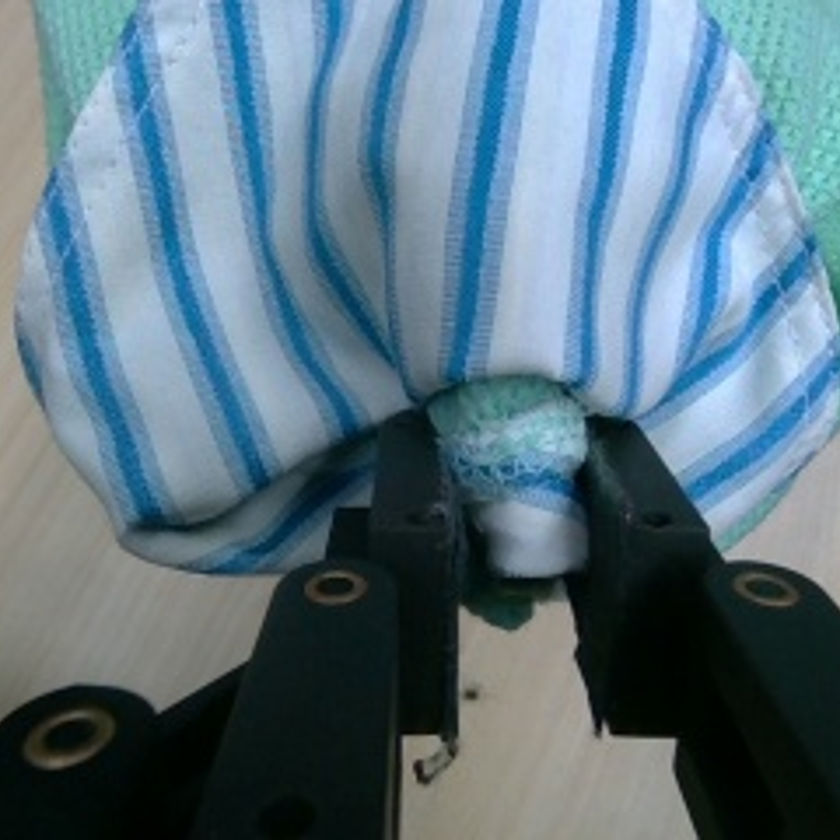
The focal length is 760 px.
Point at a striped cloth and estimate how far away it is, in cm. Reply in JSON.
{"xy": [397, 201], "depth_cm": 8.3}
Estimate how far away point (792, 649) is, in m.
0.063
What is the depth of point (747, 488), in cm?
10.3
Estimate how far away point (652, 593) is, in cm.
7.7
